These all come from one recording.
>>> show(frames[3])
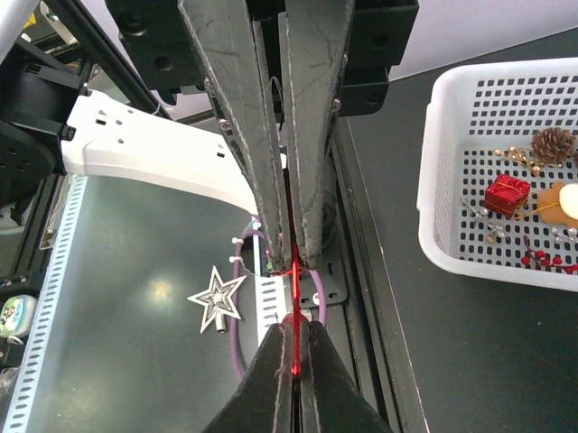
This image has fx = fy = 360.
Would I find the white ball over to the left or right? right
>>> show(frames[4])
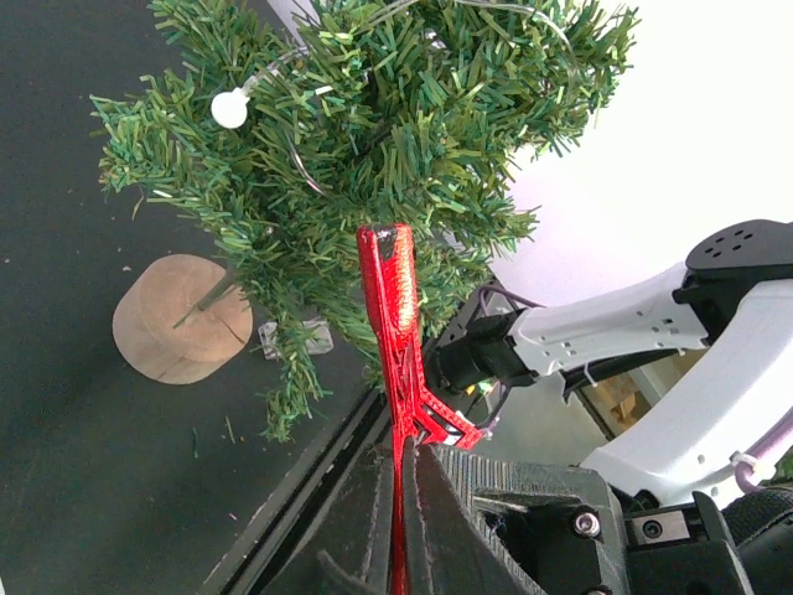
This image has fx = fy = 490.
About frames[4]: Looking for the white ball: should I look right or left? left
